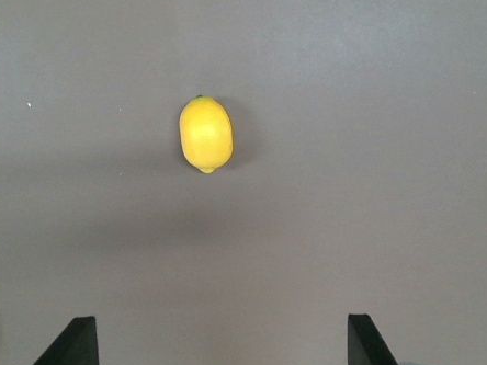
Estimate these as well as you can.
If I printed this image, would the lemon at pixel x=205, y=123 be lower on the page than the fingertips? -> No.
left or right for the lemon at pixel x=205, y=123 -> Hmm, left.
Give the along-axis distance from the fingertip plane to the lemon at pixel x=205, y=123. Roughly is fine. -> The lemon at pixel x=205, y=123: 33cm.
